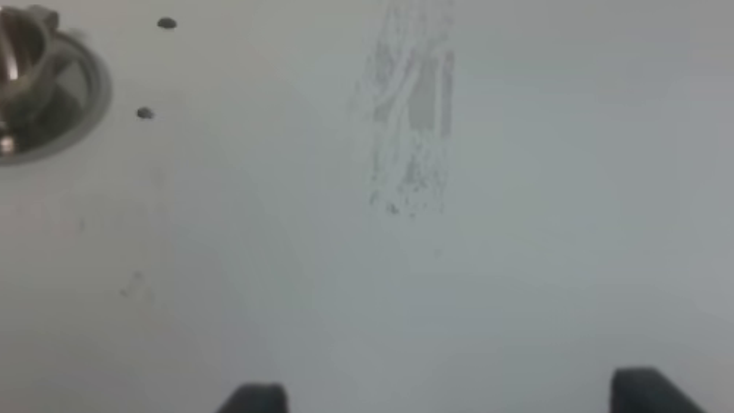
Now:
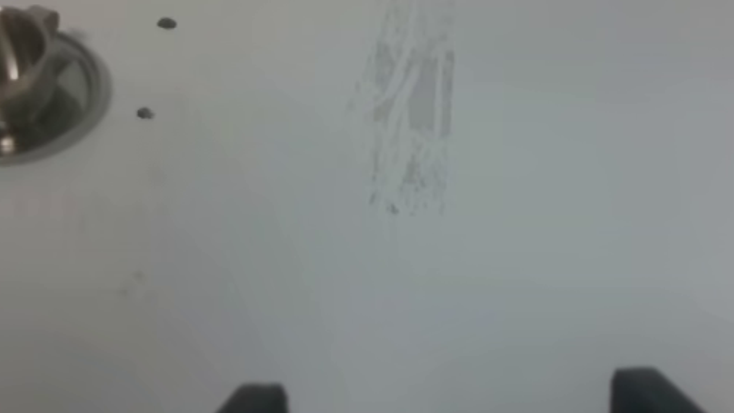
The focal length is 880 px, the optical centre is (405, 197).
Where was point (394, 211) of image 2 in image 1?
[394, 212]
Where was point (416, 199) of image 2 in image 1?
[416, 200]
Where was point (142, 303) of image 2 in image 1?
[142, 304]
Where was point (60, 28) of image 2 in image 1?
[60, 28]
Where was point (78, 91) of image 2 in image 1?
[78, 91]
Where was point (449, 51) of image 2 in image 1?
[448, 52]
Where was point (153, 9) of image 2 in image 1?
[153, 9]
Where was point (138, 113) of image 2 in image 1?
[138, 113]
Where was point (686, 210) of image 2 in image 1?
[685, 210]
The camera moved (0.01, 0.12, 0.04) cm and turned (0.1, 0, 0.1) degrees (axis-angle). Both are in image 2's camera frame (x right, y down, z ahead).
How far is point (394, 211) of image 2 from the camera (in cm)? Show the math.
Same point in image 1: (394, 212)
Lens distortion: small
Corrected for the turn = (394, 212) rotated by (-0.1, 0, -0.1) degrees = (394, 214)
Disparity in y = 214 - 211 = 3 px, too small to triangulate
Estimated depth ≈ 40.8 cm
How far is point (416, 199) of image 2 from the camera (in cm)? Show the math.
Same point in image 1: (416, 200)
Lens distortion: small
Corrected for the turn = (416, 200) rotated by (-0.1, 0, -0.1) degrees = (416, 202)
Disparity in y = 202 - 199 = 3 px, too small to triangulate
Estimated depth ≈ 41.3 cm
